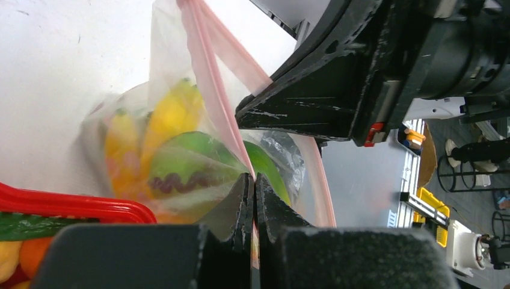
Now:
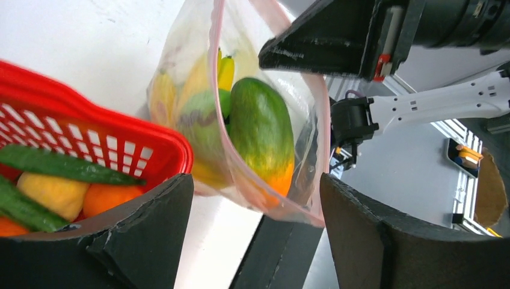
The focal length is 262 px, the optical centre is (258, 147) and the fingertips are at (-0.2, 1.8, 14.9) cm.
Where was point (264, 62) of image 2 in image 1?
[243, 123]
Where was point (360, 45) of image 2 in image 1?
[351, 110]
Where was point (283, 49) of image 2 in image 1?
[264, 111]
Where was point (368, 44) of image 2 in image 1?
[360, 111]
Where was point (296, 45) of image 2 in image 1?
[278, 106]
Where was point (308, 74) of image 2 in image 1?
[293, 133]
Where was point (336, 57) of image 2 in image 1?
[324, 116]
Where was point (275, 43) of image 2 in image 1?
[254, 103]
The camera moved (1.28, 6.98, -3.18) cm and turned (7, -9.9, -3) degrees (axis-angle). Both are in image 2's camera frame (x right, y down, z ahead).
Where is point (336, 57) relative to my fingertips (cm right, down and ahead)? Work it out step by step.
In image 1: (324, 116)
Lens distortion: small
With the camera's turn undone = (324, 116) rotated by (-7, 9.9, 3) degrees = (375, 152)
Parallax in y = 152 − 57 = 95 px
Pixels from centre = 152 − 147 = 5 px
Depth = (focal length × move down − pixels from centre × move ahead) ÷ parallax = (262 × 6.98 − 5 × (-3.18)) ÷ 95 = (1828.76 − (-15.9)) ÷ 95 = 1844.66 ÷ 95 = 19.4 cm
Right of the camera = (x − centre x) × depth ÷ focal length = (336 − 258) × 19.4 ÷ 262 = 5.8 cm
Down from the camera = (y − centre y) × depth ÷ focal length = (57 − 147) × 19.4 ÷ 262 = -6.7 cm
Offset = (right, down, depth) − fingertips = (5.8, -6.7, 19.4) − (-0.2, 1.8, 14.9) = (6.0, -8.5, 4.5) cm
Between the fingers? no
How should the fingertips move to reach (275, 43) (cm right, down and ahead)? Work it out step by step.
In image 1: (254, 103)
Lens distortion: small
With the camera's turn undone = (254, 103) rotated by (-7, 9.9, 3) degrees = (301, 136)
Parallax in y = 136 − 43 = 93 px
Pixels from centre = 136 − 147 = -11 px
Depth = (focal length × move down − pixels from centre × move ahead) ÷ parallax = (262 × 6.98 − (-11) × (-3.18)) ÷ 93 = (1828.76 − 34.98) ÷ 93 = 1793.78 ÷ 93 = 19.3 cm
Right of the camera = (x − centre x) × depth ÷ focal length = (275 − 258) × 19.3 ÷ 262 = 1.3 cm
Down from the camera = (y − centre y) × depth ÷ focal length = (43 − 147) × 19.3 ÷ 262 = -7.7 cm
Offset = (right, down, depth) − fingertips = (1.3, -7.7, 19.3) − (-0.2, 1.8, 14.9) = (1.5, -9.5, 4.4) cm
Between the fingers? no
